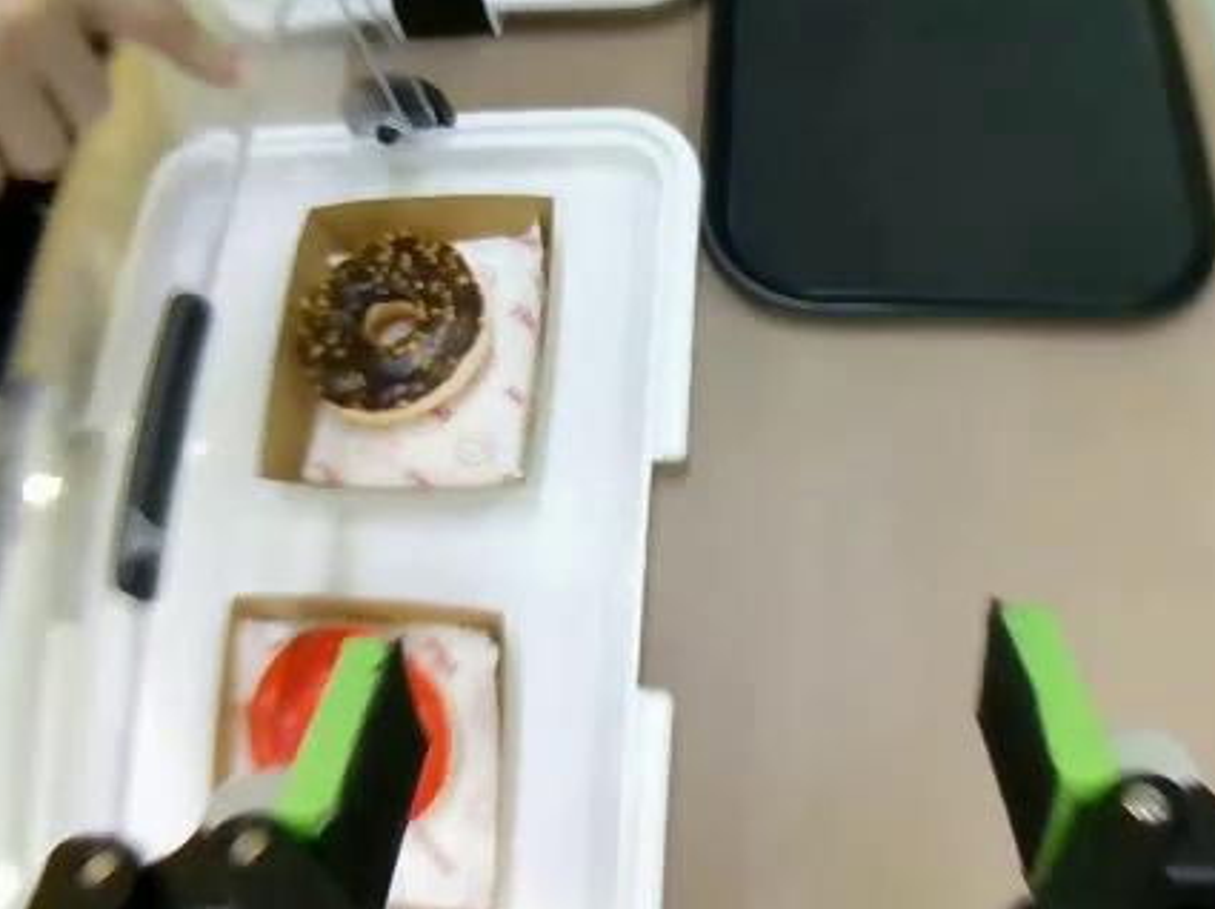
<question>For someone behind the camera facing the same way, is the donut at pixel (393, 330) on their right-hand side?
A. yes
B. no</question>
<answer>B</answer>
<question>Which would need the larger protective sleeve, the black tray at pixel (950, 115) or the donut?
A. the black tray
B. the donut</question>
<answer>A</answer>
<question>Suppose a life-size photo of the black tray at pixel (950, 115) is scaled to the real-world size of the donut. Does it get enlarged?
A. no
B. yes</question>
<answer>A</answer>
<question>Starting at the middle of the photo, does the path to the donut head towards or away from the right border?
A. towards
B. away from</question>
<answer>B</answer>
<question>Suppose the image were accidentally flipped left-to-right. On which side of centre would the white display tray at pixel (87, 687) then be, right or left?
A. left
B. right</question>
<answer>B</answer>
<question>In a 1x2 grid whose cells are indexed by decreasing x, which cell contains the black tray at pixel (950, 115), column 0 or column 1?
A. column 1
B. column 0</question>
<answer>B</answer>
